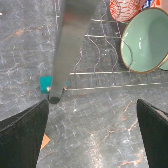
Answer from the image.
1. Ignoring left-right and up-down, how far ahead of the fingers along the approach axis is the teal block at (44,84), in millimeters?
99 mm
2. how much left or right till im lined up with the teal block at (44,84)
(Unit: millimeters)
left: 89 mm
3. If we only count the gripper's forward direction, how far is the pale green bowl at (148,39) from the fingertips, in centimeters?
18 cm
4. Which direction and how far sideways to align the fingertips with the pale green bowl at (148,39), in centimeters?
right: 11 cm
